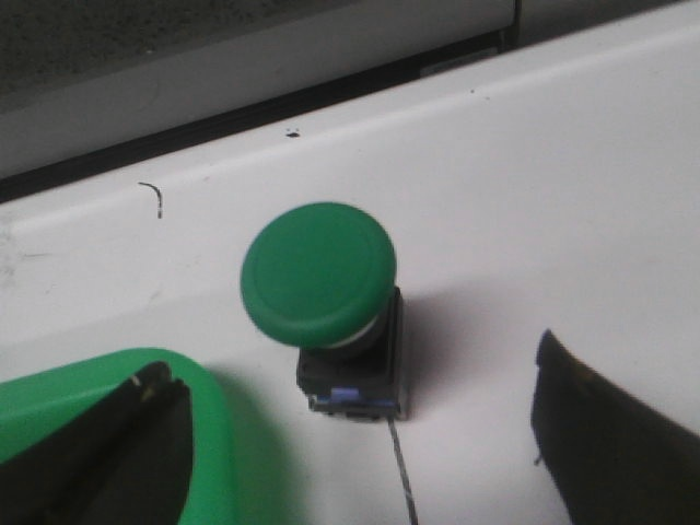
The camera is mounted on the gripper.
In camera coordinates, pixel (468, 72) has a depth of 10 in.
The 3D distance between pixel (243, 351) and pixel (193, 106) comes to 5 in.
The direct distance between pixel (619, 504) and pixel (475, 339) works out to 4 in.
The depth of pixel (429, 454) is 7 in.
Pixel (193, 106) lies at roughly 10 in from the camera.
A string stretched from pixel (468, 72) to pixel (263, 403) would measure 7 in.
Pixel (475, 339) appears at a camera distance of 7 in.
Of pixel (619, 504) and pixel (263, 403), the one sitting further away is pixel (263, 403).
